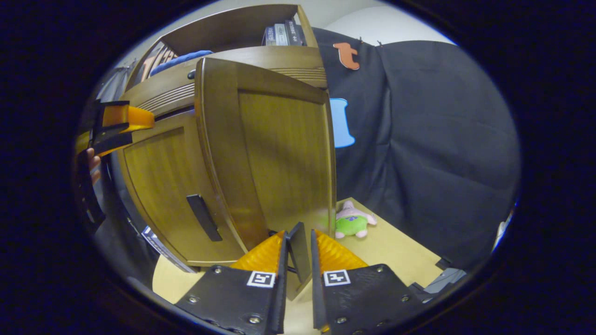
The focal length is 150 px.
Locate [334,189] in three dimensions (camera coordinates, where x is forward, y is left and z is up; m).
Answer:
(0.386, -0.094, -0.055)

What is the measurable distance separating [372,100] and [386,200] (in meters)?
0.867

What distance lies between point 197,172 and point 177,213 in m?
0.152

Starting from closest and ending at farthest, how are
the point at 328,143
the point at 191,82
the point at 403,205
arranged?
the point at 191,82 → the point at 328,143 → the point at 403,205

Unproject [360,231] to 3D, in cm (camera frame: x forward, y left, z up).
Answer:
(53.4, -25.5, -28.4)

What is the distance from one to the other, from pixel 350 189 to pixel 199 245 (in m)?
0.885

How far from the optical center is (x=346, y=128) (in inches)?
30.39

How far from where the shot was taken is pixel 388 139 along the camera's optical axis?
2.899ft

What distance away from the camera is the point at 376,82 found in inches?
28.37

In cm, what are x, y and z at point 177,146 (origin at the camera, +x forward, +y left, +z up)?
(22.8, 24.9, 5.7)

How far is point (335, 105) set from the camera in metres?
0.715

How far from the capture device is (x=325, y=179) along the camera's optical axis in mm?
355

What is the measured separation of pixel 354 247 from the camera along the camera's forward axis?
1.692 ft

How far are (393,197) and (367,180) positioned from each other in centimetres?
30.8

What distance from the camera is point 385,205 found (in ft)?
3.519

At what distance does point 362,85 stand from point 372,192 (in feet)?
2.824

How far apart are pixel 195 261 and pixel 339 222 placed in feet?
1.955

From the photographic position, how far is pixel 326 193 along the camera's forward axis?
37.6 centimetres

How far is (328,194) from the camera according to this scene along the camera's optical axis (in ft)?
1.272

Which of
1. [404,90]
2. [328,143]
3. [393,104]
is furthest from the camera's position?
[393,104]

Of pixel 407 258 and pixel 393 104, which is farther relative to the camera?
pixel 393 104

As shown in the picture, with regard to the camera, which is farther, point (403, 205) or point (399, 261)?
point (403, 205)

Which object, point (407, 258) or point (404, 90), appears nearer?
point (407, 258)
